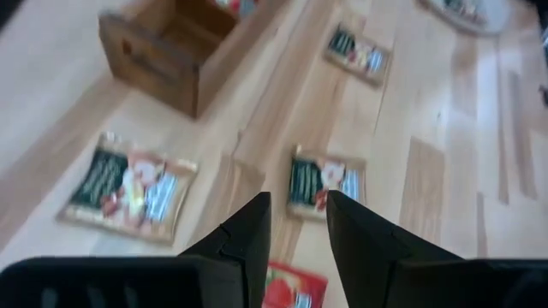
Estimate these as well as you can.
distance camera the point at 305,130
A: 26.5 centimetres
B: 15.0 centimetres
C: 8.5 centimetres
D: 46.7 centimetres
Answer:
A
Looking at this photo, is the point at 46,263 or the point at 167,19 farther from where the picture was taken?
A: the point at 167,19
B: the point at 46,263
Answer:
A
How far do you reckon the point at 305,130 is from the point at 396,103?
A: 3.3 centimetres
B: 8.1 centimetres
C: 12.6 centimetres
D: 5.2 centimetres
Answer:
C
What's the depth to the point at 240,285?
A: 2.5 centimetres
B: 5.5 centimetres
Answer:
B
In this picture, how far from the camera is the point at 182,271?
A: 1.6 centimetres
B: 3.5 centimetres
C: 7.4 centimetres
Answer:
B
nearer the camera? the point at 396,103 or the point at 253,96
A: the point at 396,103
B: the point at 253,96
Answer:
B
